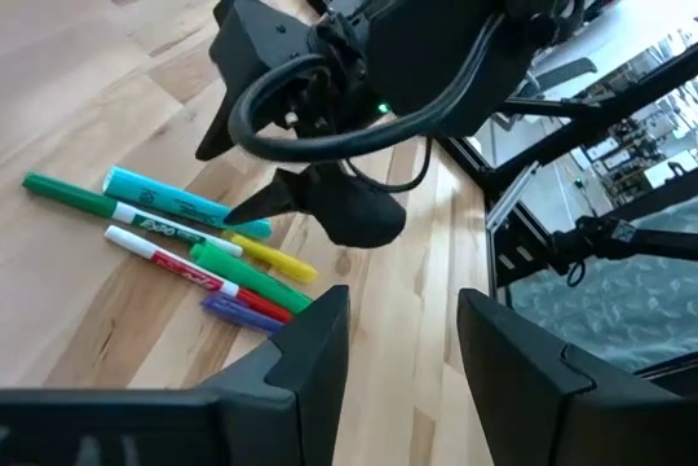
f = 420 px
Laterally, the purple marker @ (220, 304) lies away from the gripper tips by 12cm to the left.
Laterally, the green marker @ (48, 187) lies away from the gripper tips by 20cm to the left.
The along-axis distance from the fingertips to the purple marker @ (220, 304) works out to 16cm.
The remaining forward travel before the fingers are even with the green marker @ (48, 187) is 14cm.
